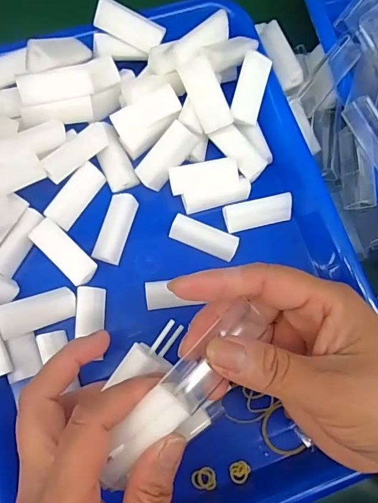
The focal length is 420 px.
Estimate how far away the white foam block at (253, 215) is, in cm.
29.0
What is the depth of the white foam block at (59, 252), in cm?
27.3
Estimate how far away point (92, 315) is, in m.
0.263
